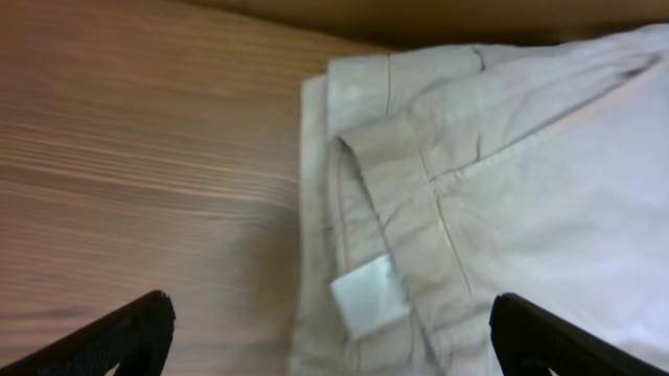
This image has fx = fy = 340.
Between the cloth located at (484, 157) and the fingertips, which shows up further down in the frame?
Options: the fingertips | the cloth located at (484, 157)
the fingertips

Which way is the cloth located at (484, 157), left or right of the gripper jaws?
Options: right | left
right

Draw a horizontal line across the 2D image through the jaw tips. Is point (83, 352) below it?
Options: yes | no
yes

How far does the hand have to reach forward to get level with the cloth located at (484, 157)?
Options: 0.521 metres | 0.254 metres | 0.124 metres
0.124 metres

